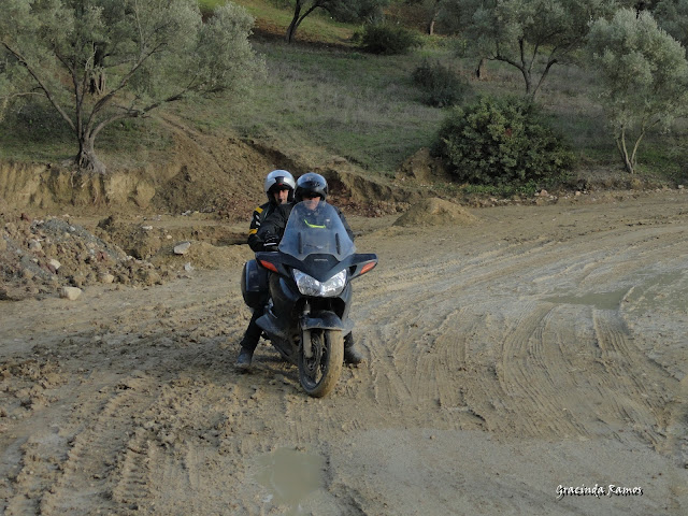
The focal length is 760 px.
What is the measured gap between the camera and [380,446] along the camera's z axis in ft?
17.8

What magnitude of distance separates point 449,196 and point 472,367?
1440cm

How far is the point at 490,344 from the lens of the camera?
7906 millimetres

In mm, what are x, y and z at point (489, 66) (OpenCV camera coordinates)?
(8060, -10618, 42250)

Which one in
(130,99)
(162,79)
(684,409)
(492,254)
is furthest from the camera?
(130,99)

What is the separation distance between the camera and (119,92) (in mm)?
24922

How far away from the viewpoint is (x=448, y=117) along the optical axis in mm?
23328

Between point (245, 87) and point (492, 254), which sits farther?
point (245, 87)

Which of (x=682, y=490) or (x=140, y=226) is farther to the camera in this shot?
(x=140, y=226)

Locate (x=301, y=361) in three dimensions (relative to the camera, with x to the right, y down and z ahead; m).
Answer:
(-0.36, 0.89, 6.54)

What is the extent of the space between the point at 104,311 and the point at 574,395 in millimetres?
6014

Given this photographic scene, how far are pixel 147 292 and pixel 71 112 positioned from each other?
48.7ft

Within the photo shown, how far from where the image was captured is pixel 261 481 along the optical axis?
4953 millimetres

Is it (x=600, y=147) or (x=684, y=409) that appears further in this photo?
(x=600, y=147)

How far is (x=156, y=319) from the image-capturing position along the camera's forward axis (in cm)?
930

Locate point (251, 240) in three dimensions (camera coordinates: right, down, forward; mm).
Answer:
(-864, -165, 7098)

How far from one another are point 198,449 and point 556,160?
18.6m

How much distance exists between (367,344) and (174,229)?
971 centimetres

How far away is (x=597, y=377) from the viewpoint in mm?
6719

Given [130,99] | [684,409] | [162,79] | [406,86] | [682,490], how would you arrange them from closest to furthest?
1. [682,490]
2. [684,409]
3. [162,79]
4. [130,99]
5. [406,86]

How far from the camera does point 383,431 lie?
5.69 meters

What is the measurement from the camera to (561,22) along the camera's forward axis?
93.8 feet

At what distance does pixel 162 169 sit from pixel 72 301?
40.6 feet
